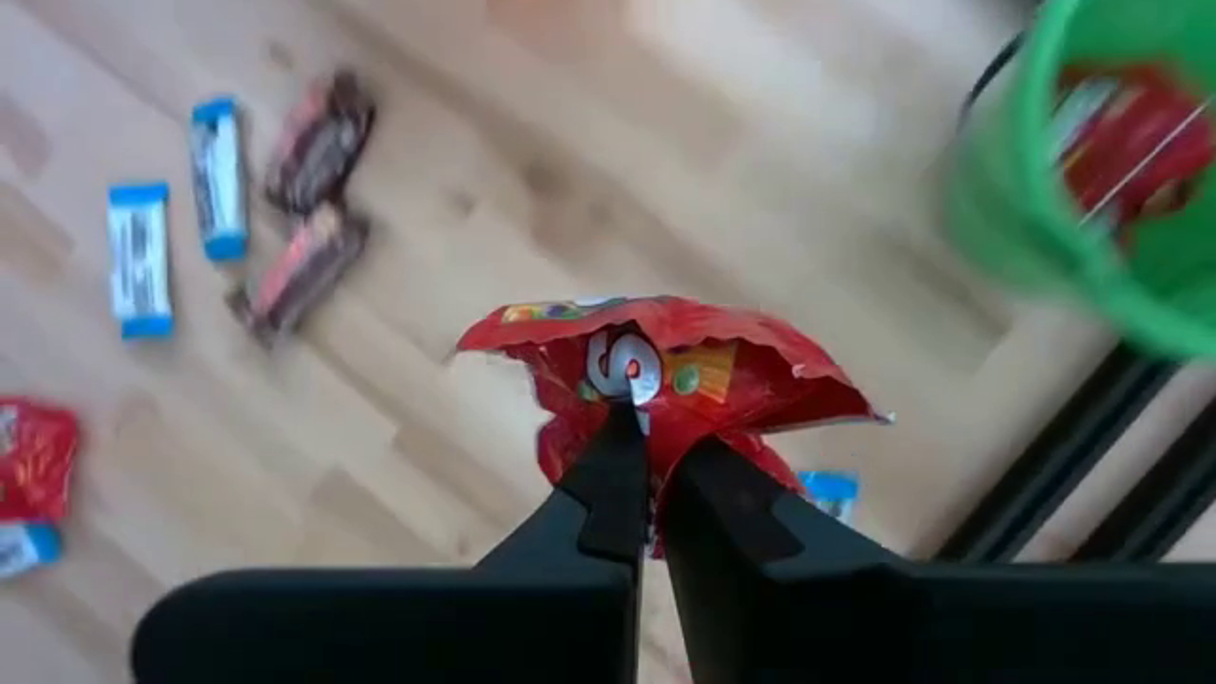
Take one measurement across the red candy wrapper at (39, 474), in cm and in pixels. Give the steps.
True span ≈ 7.1 cm
Edge pixels: (39, 403), (39, 521)
Span in the image = 521 - 403 = 118 px
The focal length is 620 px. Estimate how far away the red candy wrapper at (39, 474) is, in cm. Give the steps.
Depth = focal length * true span / span in the image = 620 * 7.1 / 118 = 37.3 cm
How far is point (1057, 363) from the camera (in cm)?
32.7
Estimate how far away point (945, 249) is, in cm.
33.2
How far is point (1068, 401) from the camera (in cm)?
32.6
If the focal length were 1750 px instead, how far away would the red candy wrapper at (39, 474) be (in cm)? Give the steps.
Depth = focal length * true span / span in the image = 1750 * 7.1 / 118 = 105.3 cm
